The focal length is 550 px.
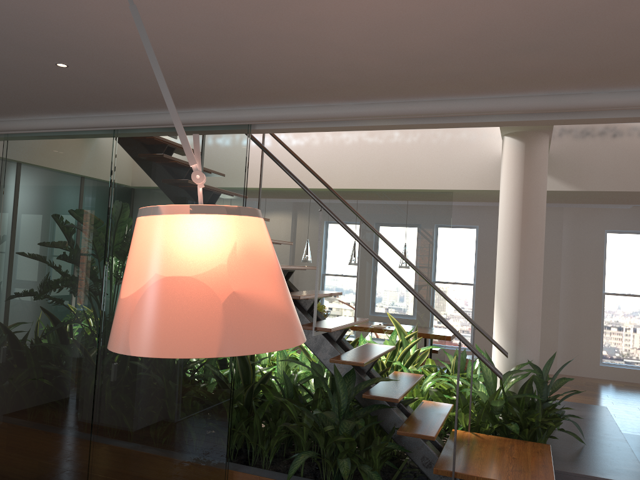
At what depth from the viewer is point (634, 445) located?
473 cm

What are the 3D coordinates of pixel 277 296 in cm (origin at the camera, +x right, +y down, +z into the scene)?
(-7, 10, 94)

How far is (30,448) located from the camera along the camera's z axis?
346 centimetres

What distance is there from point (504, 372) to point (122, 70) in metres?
3.13

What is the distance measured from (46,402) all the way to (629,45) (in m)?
3.57

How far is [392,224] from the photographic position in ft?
17.3

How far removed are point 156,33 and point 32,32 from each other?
49cm

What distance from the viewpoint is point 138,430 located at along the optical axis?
10.5 ft

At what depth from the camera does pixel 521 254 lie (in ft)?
12.9

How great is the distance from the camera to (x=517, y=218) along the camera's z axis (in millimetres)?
3956

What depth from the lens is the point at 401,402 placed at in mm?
3354

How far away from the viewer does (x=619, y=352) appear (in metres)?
8.64

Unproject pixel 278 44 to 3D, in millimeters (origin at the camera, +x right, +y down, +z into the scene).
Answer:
(-154, -727, 2058)

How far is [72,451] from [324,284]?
108 inches

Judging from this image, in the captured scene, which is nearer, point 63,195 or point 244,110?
point 244,110

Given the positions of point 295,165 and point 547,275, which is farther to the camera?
point 547,275

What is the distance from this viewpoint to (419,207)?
5.18 metres

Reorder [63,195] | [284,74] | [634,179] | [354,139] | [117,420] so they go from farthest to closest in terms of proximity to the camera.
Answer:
[354,139], [634,179], [63,195], [117,420], [284,74]

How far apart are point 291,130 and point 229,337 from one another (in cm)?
236

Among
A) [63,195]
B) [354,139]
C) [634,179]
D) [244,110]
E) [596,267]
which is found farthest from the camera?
[596,267]

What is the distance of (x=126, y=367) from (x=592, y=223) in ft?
25.8

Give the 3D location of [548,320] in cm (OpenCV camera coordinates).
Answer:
(365, 128, 885)

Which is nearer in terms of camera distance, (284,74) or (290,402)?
(284,74)
